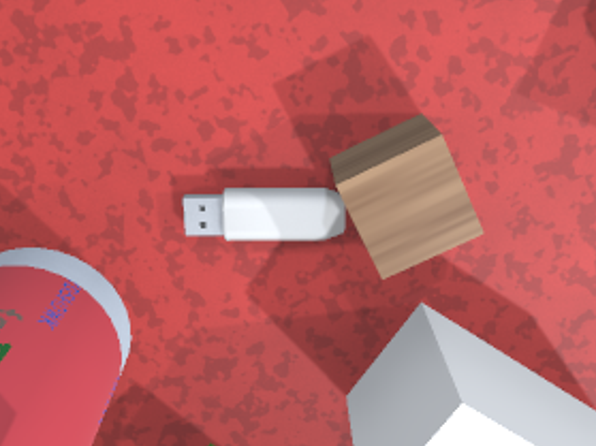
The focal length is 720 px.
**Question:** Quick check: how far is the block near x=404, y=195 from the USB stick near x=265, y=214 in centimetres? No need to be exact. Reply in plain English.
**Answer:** approx 4 cm

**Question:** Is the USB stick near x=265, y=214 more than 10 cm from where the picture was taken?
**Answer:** Yep.

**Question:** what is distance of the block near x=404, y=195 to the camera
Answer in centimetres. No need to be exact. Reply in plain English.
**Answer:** Around 19 cm.

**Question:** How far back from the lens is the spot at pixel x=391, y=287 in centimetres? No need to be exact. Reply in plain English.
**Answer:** Its depth is about 24 cm.

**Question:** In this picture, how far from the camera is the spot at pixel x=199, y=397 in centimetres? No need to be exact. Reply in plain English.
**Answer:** The spot at pixel x=199, y=397 sits about 25 cm away.

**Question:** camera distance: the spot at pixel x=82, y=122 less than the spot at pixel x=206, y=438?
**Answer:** Yep.

